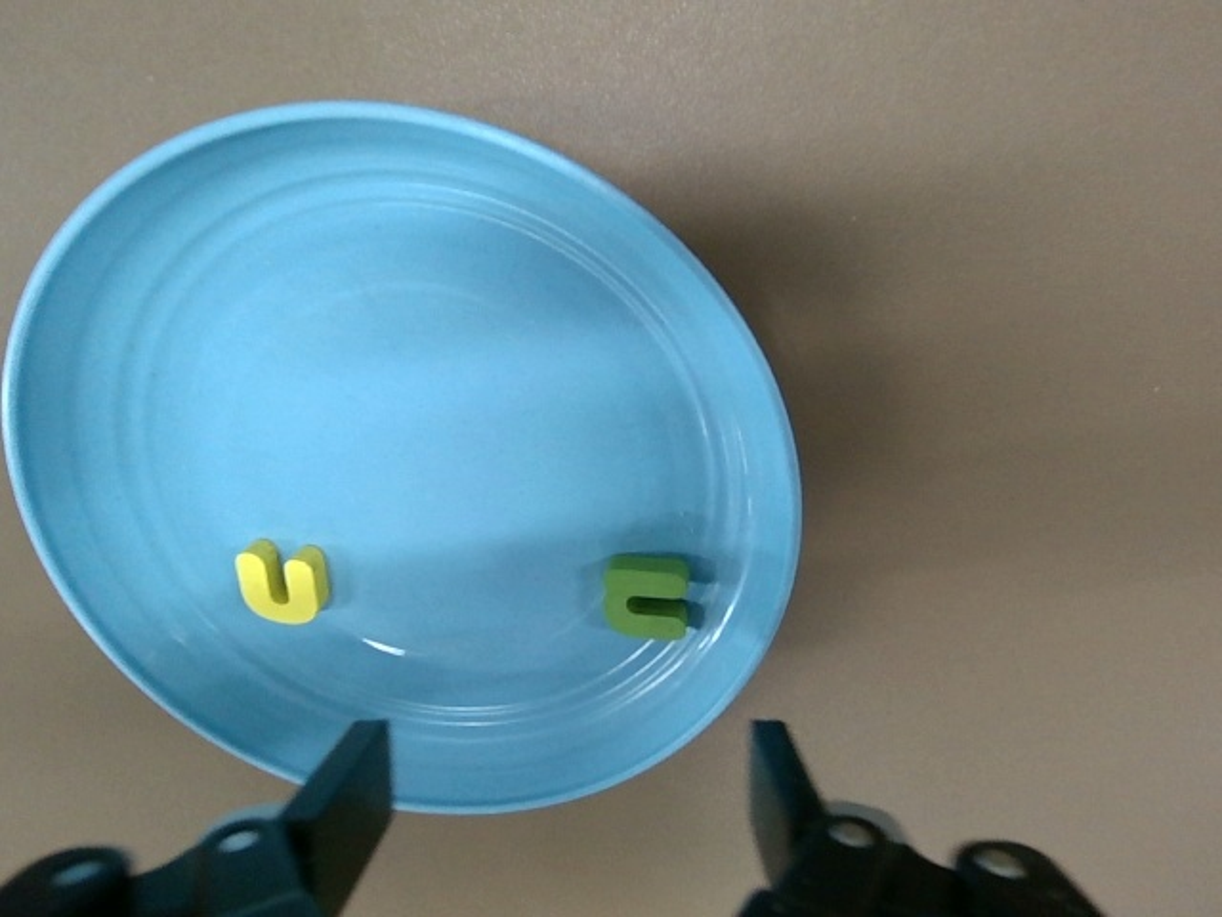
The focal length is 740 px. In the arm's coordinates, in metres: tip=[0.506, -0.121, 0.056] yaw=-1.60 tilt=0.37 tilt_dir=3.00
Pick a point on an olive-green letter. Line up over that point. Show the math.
Olive-green letter: at (650, 595)
Where the gripper would land: (588, 601)
Error right in the picture ≈ 0.018 m
Error up in the picture ≈ 0.007 m
Picture right, in the arm's axes = (cos(yaw), sin(yaw)) = (cos(-1.60), sin(-1.60)) = (-0.029, -1.000)
Picture up, in the arm's axes = (-sin(yaw), cos(yaw)) = (1.000, -0.029)
Move = error right × picture right + error up × picture up = 0.018 × (-0.029, -1.000) + 0.007 × (1.000, -0.029) = (0.006, -0.018) m
Goal = tip + move = (0.506, -0.121) + (0.006, -0.018) = (0.512, -0.139) m
Distance to move = √(0.006² + (-0.018)²) = 0.019 m
Lined up already (within 0.02 m)? 0.019 < 0.02, so yes
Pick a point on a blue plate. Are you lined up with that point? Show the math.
Blue plate: at (422, 383)
Where the gripper would land: (588, 601)
Error right in the picture ≈ -0.041 m
Error up in the picture ≈ 0.065 m
Picture right, in the arm's axes = (cos(yaw), sin(yaw)) = (cos(-1.60), sin(-1.60)) = (-0.029, -1.000)
Picture up, in the arm's axes = (-sin(yaw), cos(yaw)) = (1.000, -0.029)
Move = error right × picture right + error up × picture up = -0.041 × (-0.029, -1.000) + 0.065 × (1.000, -0.029) = (0.066, 0.039) m
Goal = tip + move = (0.506, -0.121) + (0.066, 0.039) = (0.572, -0.082) m
Distance to move = √(0.066² + 0.039²) = 0.077 m
Lined up (within 0.02 m)? 0.077 ≥ 0.02, so no
